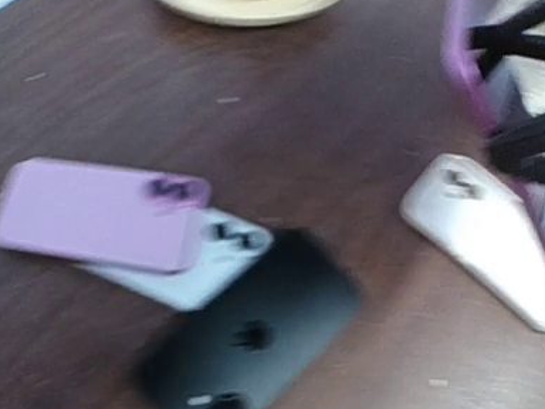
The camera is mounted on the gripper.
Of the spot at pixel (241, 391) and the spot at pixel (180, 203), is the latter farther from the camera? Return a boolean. true
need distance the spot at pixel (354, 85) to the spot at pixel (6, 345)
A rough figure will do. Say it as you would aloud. thirty-four centimetres
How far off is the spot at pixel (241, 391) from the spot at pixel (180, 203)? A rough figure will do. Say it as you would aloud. thirteen centimetres
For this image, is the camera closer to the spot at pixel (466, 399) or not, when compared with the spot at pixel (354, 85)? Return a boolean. true
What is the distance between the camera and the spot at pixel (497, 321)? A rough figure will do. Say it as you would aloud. thirty-one centimetres
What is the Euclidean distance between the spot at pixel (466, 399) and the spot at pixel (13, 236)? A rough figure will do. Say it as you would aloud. thirty-three centimetres
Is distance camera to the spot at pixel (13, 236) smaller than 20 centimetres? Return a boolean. false
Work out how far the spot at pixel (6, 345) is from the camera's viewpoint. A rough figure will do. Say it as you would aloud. twenty-seven centimetres
